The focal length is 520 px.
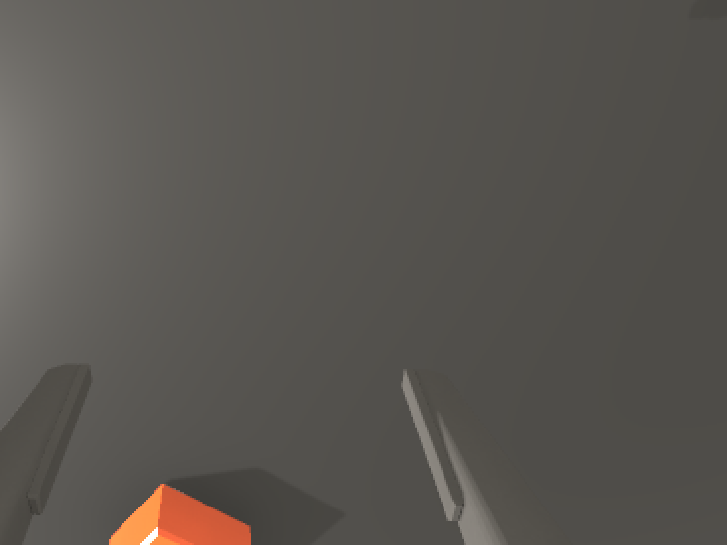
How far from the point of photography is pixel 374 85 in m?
0.16

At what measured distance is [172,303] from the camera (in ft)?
0.60

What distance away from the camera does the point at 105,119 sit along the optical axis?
0.14 m

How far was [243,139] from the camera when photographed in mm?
159
